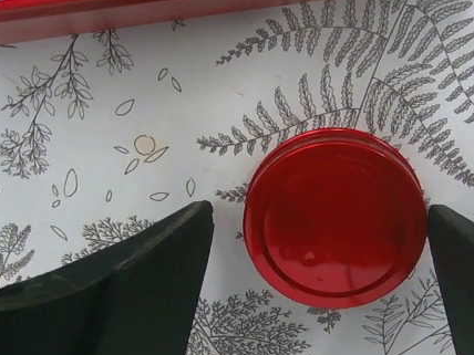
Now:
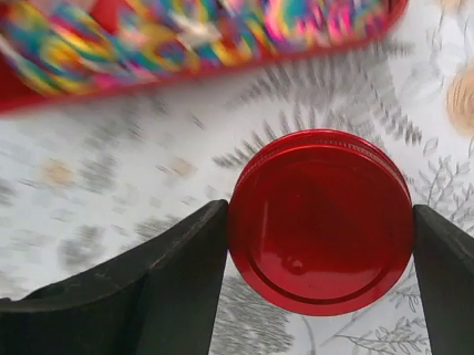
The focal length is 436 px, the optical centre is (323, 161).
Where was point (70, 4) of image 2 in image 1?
out of view
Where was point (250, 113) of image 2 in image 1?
[255, 74]
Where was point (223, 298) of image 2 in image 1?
[204, 329]
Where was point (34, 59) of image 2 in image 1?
out of view
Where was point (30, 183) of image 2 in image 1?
out of view
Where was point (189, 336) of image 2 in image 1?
on the gripper
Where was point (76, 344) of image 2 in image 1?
on the gripper
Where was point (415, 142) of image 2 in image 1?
out of view
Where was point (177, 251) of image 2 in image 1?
on the gripper
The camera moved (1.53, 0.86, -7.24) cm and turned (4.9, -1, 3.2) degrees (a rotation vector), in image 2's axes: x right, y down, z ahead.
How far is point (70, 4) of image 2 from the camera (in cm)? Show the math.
In image 1: out of view, so can't triangulate
Depth by eye ≈ 20.0 cm
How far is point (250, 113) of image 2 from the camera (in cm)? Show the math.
In image 1: (255, 74)
Lens distortion: small
Corrected for the turn = (255, 74) rotated by (-4.9, 1, -3.2) degrees = (260, 116)
Parallax in x = 260 - 250 = 10 px
Pixels from centre = 260 - 323 = -63 px
Depth = (focal length * move right - pixels from centre * move ahead) / parallax = (436 * 1.53 - (-63) * (-7.24)) / 10 = (667.08 - 456.12) / 10 = 210.96 / 10 = 21.1 cm
